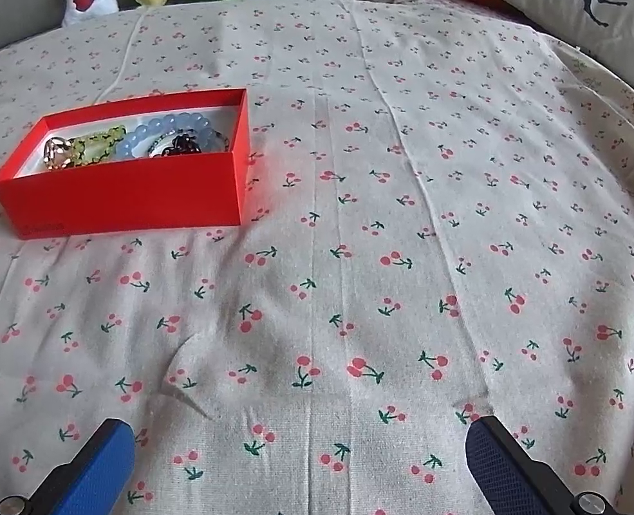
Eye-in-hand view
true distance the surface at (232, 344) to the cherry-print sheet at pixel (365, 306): 7.4 cm
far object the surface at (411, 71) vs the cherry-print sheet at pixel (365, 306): The surface at (411, 71)
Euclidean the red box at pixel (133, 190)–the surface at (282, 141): 13.5 cm
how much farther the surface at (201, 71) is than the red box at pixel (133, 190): 17.3 cm
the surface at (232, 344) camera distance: 19.4 cm
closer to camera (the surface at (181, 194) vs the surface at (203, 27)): The surface at (181, 194)
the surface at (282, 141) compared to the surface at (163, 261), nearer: The surface at (163, 261)
